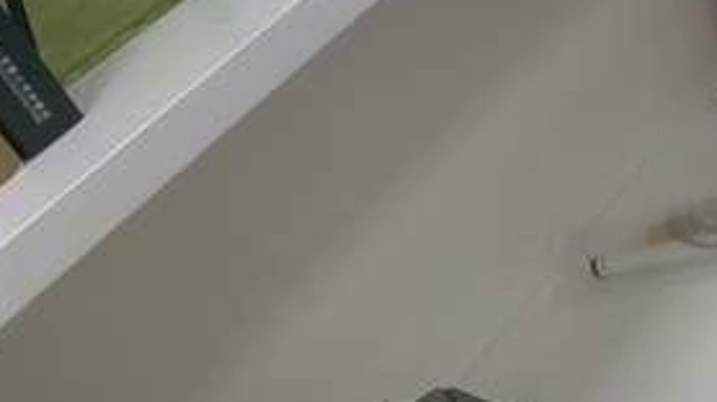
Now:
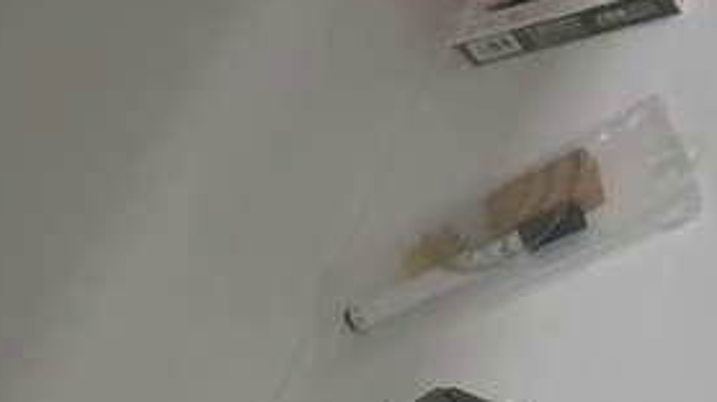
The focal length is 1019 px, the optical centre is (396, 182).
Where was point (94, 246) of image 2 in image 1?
[433, 150]
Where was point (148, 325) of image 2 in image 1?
[451, 222]
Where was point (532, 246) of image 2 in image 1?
out of view
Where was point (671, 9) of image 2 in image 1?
out of view
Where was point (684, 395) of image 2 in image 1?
out of view
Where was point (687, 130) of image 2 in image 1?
out of view
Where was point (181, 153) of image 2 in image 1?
[504, 106]
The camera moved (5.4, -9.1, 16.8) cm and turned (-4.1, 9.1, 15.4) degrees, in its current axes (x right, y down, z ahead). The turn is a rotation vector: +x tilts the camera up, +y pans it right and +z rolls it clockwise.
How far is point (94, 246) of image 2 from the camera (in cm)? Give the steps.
Match in image 1: (433, 150)
Lens distortion: small
Corrected for the turn = (433, 150) rotated by (4.1, -9.1, -15.4) degrees = (252, 90)
Parallax in x = 252 − 94 = 158 px
Pixels from centre = 252 − 396 = -144 px
Depth = (focal length × move right − pixels from centre × move ahead) ÷ parallax = (1019 × 5.4 − (-144) × 16.8) ÷ 158 = (5502.6 − (-2419.2)) ÷ 158 = 7921.8 ÷ 158 = 50.1 cm
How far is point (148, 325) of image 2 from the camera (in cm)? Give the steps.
Match in image 1: (451, 222)
Lens distortion: small
Corrected for the turn = (451, 222) rotated by (4.1, -9.1, -15.4) degrees = (290, 155)
Parallax in y = 155 − 325 = -170 px
Pixels from centre = 155 − 182 = -27 px
Depth = (focal length × move down − pixels from centre × move ahead) ÷ parallax = (1019 × (-9.1) − (-27) × 16.8) ÷ (-170) = (-9272.9 − (-453.6)) ÷ (-170) = -8819.3 ÷ (-170) = 51.9 cm
